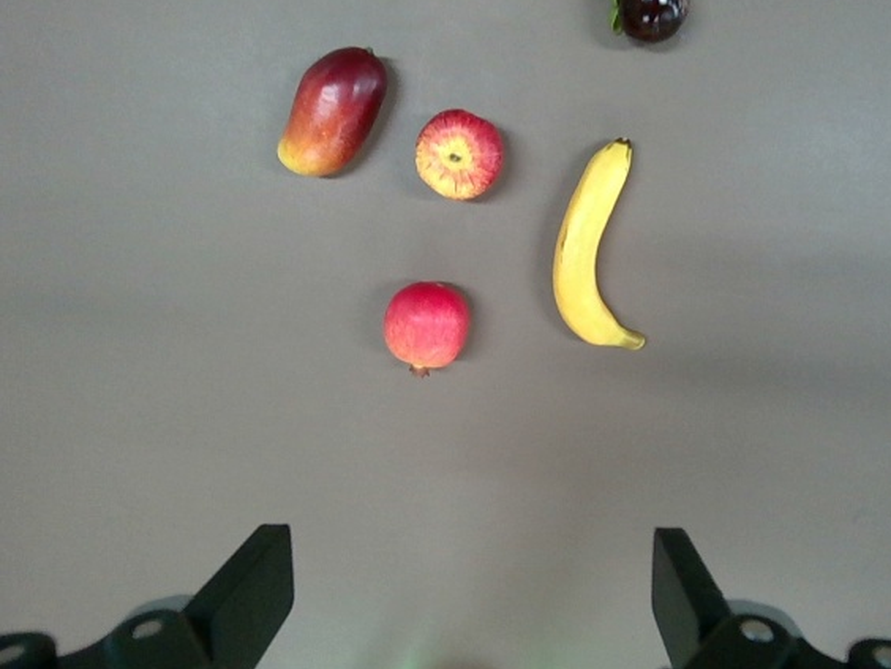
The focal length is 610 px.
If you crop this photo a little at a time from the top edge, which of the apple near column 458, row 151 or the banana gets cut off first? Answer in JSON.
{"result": "the apple"}

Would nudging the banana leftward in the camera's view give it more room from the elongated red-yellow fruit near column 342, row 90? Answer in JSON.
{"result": "no"}

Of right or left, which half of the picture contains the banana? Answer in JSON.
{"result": "right"}

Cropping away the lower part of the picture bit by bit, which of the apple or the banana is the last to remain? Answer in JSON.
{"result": "the apple"}

